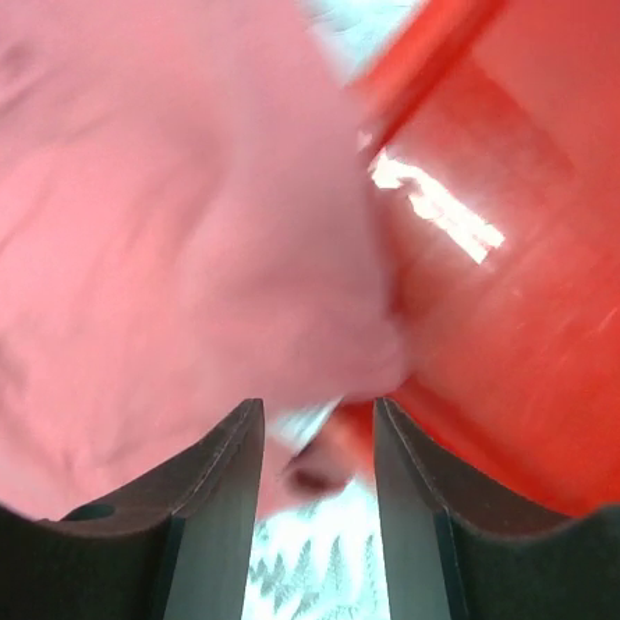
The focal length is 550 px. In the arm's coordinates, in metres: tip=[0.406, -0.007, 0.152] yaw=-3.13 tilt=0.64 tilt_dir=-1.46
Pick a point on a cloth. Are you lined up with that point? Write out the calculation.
Cloth: at (128, 240)
Going straight down, the gripper lands at: (332, 348)
Offset right in the picture: about -0.113 m
Offset up in the picture: about 0.037 m
Picture right, in the arm's axes = (cos(yaw), sin(yaw)) = (cos(-3.13), sin(-3.13)) = (-1.000, -0.012)
Picture up, in the arm's axes = (-sin(yaw), cos(yaw)) = (0.012, -1.000)
Move = offset right * picture right + offset up * picture up = -0.113 * (-1.000, -0.012) + 0.037 * (0.012, -1.000) = (0.113, -0.036) m
Target = tip + move = (0.406, -0.007) + (0.113, -0.036) = (0.519, -0.043) m
Distance to move = sqrt(0.113^2 + (-0.036)^2) = 0.119 m
Lined up (within 0.02 m)? 0.119 >= 0.02, so no
